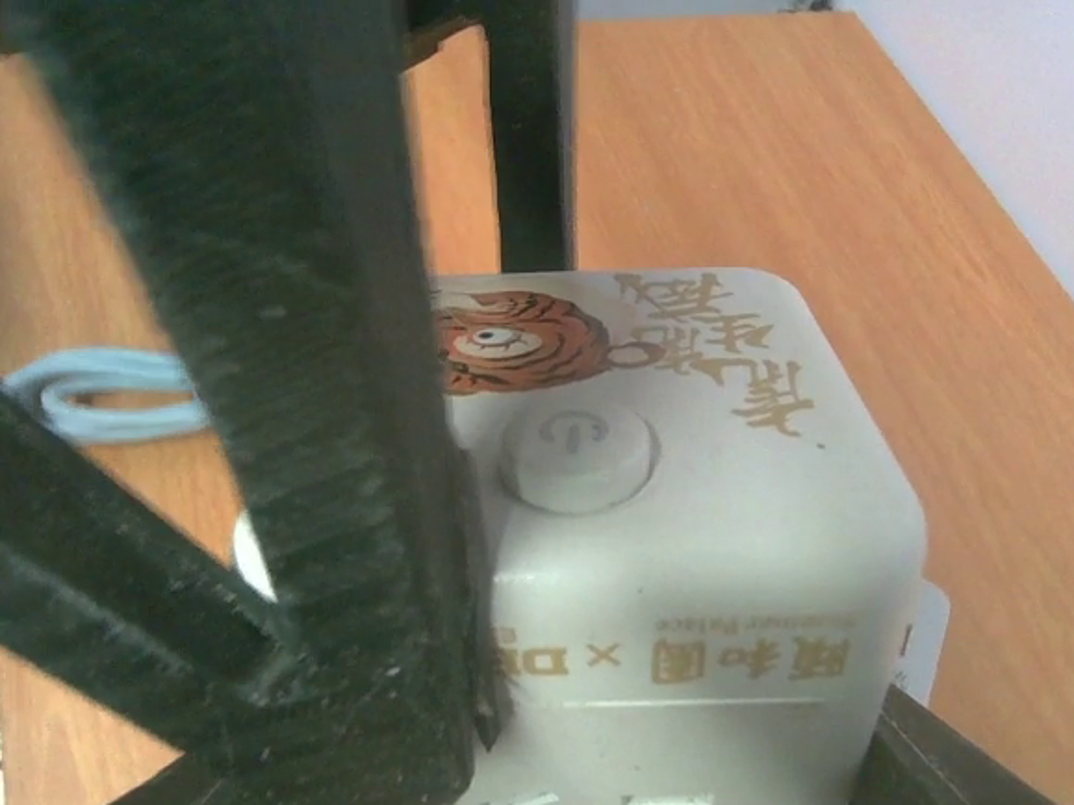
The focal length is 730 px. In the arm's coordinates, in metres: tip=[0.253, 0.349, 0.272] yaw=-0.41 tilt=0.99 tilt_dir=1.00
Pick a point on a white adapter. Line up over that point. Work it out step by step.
White adapter: at (702, 511)
Going straight down, the gripper lands at: (593, 698)
Offset right in the image ≈ -0.003 m
Offset up in the image ≈ 0.004 m
Image right, in the arm's axes = (cos(yaw), sin(yaw)) = (cos(-0.41), sin(-0.41)) = (0.917, -0.399)
Image up, in the arm's axes = (-sin(yaw), cos(yaw)) = (0.399, 0.917)
Move = offset right * image right + offset up * image up = -0.003 * (0.917, -0.399) + 0.004 * (0.399, 0.917) = (-0.001, 0.005) m
Target = tip + move = (0.253, 0.349) + (-0.001, 0.005) = (0.252, 0.354) m
Length of the move = sqrt((-0.001)^2 + 0.005^2) = 0.005 m
Already lined up (within 0.02 m)? 0.005 < 0.02, so yes
